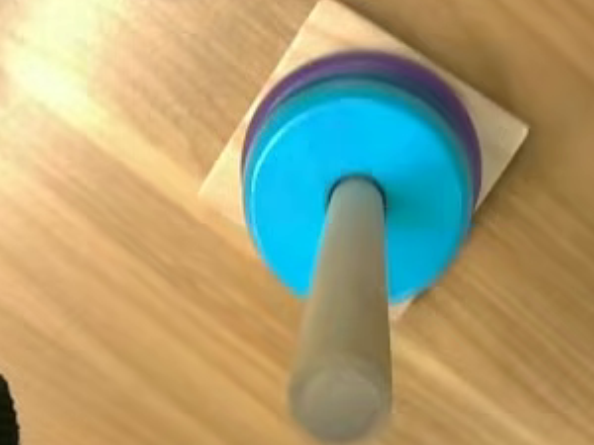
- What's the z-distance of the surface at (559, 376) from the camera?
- 29.8 centimetres
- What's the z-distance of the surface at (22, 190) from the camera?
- 29.5 centimetres
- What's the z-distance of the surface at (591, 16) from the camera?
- 26.0 centimetres
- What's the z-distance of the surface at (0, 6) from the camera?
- 27.6 centimetres
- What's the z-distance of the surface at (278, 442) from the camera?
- 31.5 centimetres
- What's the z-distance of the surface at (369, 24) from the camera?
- 24.9 centimetres
